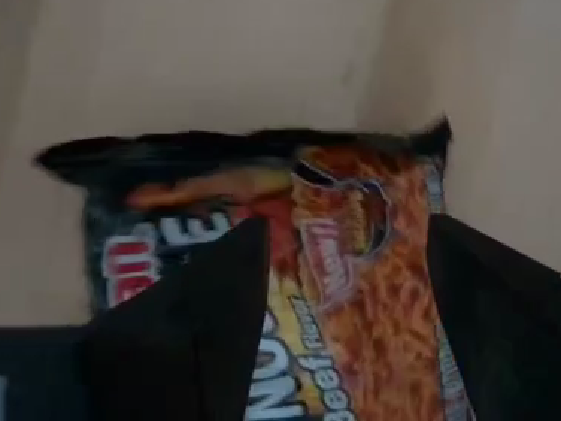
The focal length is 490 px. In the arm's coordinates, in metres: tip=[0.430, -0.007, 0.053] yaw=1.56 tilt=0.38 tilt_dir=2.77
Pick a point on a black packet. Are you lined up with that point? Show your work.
Black packet: pixel (346, 203)
Where the gripper would land: (334, 225)
Error right in the picture ≈ 0.004 m
Error up in the picture ≈ 0.006 m
Picture right, in the arm's axes = (cos(yaw), sin(yaw)) = (cos(1.56), sin(1.56)) = (0.011, 1.000)
Picture up, in the arm's axes = (-sin(yaw), cos(yaw)) = (-1.000, 0.011)
Move = error right * picture right + error up * picture up = 0.004 * (0.011, 1.000) + 0.006 * (-1.000, 0.011) = (-0.006, 0.004) m
New position = tip + move = (0.430, -0.007) + (-0.006, 0.004) = (0.424, -0.003) m
Distance to move = sqrt((-0.006)^2 + 0.004^2) = 0.007 m
Lined up (within 0.02 m)? 0.007 < 0.02, so yes
